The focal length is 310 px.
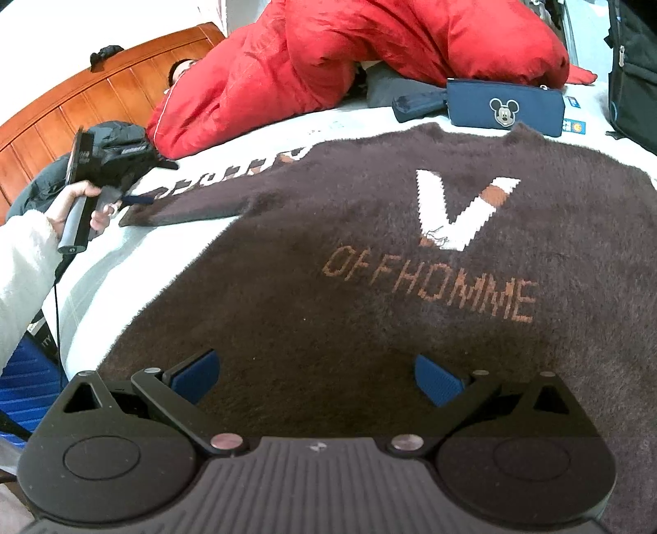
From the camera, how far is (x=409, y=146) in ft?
1.127

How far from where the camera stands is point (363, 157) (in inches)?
13.84

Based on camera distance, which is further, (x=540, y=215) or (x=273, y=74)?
(x=273, y=74)

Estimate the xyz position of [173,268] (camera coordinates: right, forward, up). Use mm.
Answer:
(-164, 317, 16)

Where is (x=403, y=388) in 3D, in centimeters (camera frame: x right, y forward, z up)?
(4.2, 14.4, -5.3)

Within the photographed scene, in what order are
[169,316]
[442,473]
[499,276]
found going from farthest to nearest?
[169,316]
[499,276]
[442,473]

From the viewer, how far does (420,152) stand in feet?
1.058

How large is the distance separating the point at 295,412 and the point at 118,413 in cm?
10.7

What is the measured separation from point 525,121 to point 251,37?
25.68 inches

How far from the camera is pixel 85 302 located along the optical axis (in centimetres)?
33.6

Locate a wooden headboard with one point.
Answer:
(82, 95)

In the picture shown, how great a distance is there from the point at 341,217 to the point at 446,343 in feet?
0.496

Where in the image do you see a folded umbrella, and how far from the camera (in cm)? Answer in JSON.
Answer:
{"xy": [419, 103], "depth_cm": 45.4}

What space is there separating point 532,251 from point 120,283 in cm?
43.4

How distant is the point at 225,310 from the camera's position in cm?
22.3

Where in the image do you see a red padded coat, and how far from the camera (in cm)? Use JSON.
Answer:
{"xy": [329, 54], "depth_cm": 46.5}

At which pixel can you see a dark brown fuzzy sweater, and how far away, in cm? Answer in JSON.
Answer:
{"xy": [329, 255], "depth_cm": 23.4}

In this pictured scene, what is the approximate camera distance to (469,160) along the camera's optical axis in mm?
283

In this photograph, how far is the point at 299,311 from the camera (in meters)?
0.202

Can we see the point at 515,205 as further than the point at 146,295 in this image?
No

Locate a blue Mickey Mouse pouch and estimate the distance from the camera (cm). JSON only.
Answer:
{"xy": [505, 107], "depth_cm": 34.1}

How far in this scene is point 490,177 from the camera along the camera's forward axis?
0.820ft

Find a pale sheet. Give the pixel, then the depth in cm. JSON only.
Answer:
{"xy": [103, 279], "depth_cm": 36.2}
